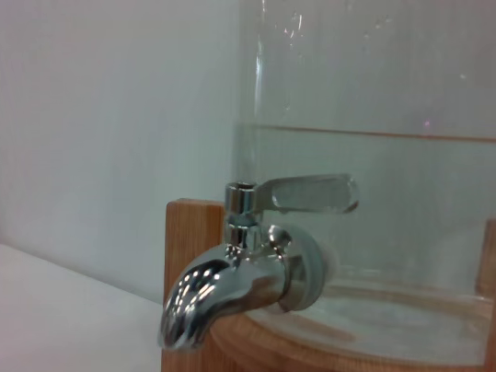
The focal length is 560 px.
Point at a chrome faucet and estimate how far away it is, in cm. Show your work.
Position in the image: (264, 266)
Edges: (223, 244), (318, 295)
Apparent span = sqrt((318 - 223)**2 + (295 - 244)**2) = 108 px
Physical span ~ 4.0 cm
Depth = focal length * physical span / apparent span = 560 * 4.0 / 108 = 20.7 cm
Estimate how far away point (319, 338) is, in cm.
21.6
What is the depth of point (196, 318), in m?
0.183
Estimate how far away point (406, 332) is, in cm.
21.2
